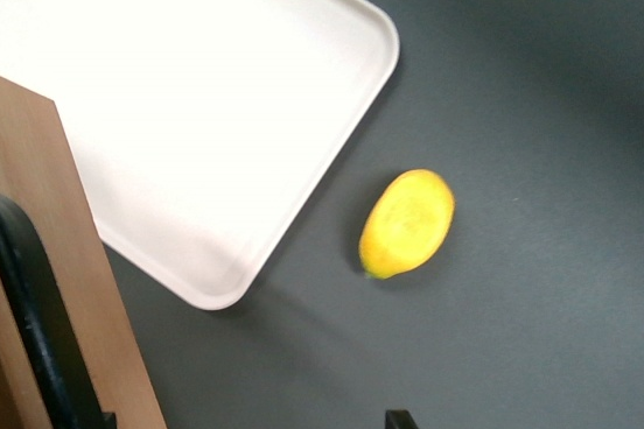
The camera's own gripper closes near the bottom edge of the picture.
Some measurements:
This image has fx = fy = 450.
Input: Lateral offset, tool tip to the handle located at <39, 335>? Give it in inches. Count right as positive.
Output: -1.8
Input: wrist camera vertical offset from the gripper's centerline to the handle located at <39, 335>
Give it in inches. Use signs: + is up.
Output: +1.7
